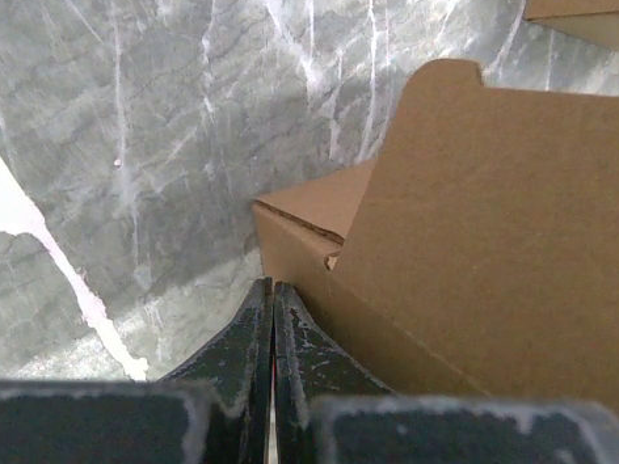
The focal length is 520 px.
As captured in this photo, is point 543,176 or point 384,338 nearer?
point 543,176

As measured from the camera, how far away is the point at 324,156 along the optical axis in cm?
17.2

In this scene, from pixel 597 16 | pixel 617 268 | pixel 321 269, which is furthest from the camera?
pixel 597 16

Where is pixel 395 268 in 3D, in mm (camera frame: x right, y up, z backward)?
(16, -7, -97)

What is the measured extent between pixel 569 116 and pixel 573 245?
0.058 feet

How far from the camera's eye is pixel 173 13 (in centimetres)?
13.3

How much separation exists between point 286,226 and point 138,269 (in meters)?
0.05

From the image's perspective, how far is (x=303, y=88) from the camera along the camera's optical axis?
0.527 feet

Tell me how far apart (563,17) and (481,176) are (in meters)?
0.15

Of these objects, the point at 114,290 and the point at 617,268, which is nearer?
the point at 617,268

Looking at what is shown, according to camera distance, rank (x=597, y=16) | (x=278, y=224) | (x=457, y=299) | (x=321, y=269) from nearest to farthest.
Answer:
(x=457, y=299), (x=321, y=269), (x=278, y=224), (x=597, y=16)

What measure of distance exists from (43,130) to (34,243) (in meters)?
0.03

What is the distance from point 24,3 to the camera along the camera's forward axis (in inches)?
4.47

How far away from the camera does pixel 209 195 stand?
0.501ft

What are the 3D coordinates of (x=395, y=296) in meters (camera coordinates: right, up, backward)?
(0.016, -0.012, -0.097)

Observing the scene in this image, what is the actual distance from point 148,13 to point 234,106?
0.03 m

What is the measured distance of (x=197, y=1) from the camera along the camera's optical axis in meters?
0.14

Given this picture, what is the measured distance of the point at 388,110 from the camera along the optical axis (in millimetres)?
183

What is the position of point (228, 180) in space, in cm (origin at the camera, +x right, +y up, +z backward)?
(-2.5, 1.6, -15.5)

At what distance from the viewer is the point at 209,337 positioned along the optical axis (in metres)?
0.17

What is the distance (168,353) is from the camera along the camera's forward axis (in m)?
0.16

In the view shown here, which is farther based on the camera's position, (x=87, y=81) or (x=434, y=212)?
(x=87, y=81)

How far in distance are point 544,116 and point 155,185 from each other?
0.338 feet
